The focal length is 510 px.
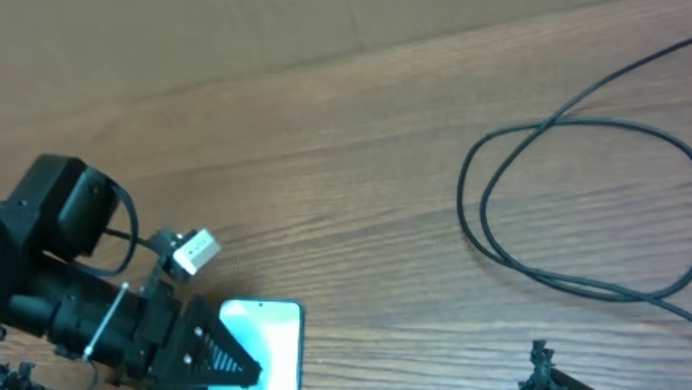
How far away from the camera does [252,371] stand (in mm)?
387

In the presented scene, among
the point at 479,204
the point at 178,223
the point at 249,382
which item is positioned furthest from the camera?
the point at 178,223

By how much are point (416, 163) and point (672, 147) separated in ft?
0.699

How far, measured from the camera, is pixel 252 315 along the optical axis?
45.6 cm

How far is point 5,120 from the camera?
0.790 meters

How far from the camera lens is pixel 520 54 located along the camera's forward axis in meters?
0.589

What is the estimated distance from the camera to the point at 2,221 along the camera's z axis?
0.319 meters

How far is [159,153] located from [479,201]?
401 millimetres

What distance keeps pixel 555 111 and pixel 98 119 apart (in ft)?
2.006

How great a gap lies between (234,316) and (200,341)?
0.102m

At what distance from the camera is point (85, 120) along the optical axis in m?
0.741

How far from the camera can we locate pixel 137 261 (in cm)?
54.2

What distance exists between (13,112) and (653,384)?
34.95 inches

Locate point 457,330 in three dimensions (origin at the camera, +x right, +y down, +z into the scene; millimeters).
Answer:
(87, 107, 416)

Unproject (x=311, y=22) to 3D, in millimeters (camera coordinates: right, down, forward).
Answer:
(-44, -213, 637)

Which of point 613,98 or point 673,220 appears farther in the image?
point 613,98

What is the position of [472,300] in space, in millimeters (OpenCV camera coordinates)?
(100, 85, 428)

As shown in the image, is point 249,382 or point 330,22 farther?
point 330,22

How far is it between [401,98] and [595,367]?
13.13 inches

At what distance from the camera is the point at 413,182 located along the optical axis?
0.517m

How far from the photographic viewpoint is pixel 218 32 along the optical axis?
650 mm

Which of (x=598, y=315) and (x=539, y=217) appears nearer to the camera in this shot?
(x=598, y=315)

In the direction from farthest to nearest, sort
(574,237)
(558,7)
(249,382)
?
(558,7) → (574,237) → (249,382)
